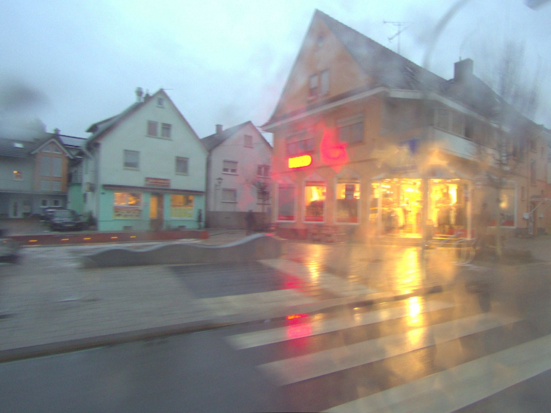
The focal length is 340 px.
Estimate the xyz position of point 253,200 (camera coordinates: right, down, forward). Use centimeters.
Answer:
(-210, -54, 3347)

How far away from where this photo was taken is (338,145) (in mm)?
18517

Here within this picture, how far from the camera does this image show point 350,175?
1752 centimetres

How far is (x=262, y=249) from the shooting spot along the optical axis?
10.1m

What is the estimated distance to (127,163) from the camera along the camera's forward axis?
2666 cm

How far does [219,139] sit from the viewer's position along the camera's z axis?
1227 inches

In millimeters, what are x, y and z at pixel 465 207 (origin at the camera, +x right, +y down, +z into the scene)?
(8481, 18, 14722)

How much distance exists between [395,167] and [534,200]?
69.2 feet

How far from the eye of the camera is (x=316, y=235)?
1864 cm

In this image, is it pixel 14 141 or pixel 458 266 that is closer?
pixel 458 266

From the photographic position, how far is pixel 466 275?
25.3 feet

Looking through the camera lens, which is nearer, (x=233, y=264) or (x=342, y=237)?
(x=233, y=264)

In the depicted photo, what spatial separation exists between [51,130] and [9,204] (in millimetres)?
10524

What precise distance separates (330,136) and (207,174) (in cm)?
1517

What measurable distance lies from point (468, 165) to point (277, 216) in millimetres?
11117

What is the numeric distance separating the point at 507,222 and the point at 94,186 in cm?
2747

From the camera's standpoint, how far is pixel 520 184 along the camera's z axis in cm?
2125

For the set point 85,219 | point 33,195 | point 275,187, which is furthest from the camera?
point 33,195

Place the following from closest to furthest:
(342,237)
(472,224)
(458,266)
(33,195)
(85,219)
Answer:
1. (458,266)
2. (472,224)
3. (342,237)
4. (85,219)
5. (33,195)

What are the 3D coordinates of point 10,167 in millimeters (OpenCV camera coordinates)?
(-28179, -3971, 37814)

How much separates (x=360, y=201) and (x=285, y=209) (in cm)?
570

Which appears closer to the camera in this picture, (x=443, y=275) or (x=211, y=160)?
(x=443, y=275)

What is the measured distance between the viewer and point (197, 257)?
9304mm
